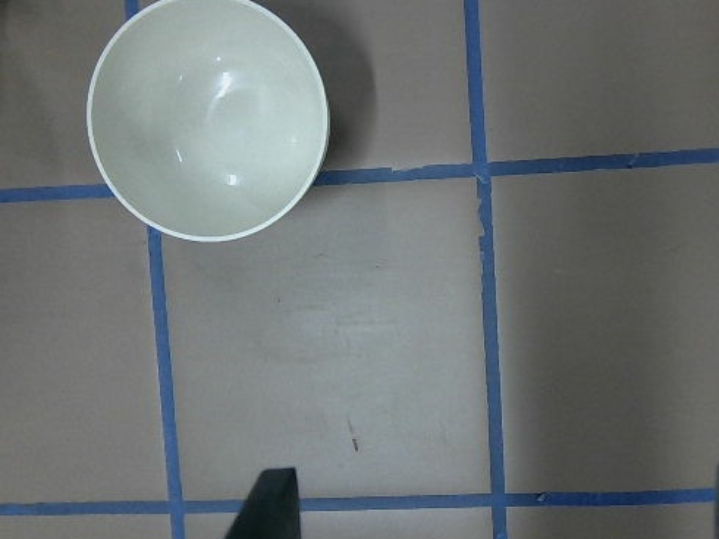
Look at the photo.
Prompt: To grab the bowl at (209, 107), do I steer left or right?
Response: Left.

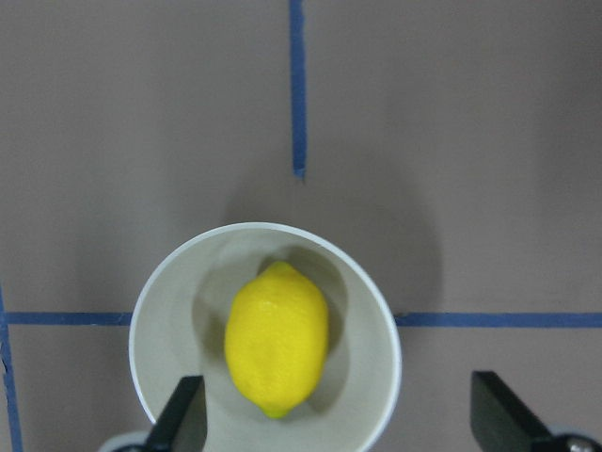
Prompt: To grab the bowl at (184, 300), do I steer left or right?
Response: Left.

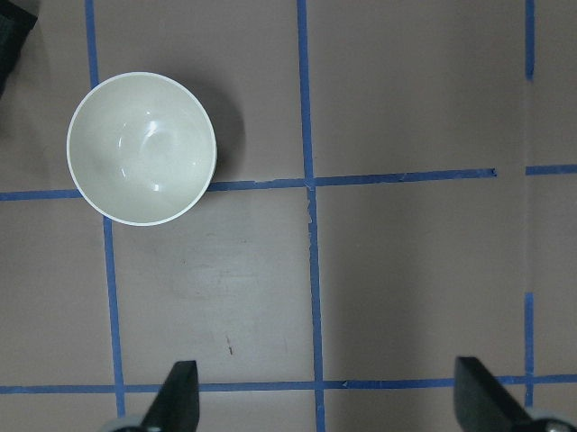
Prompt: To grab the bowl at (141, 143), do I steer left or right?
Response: Left.

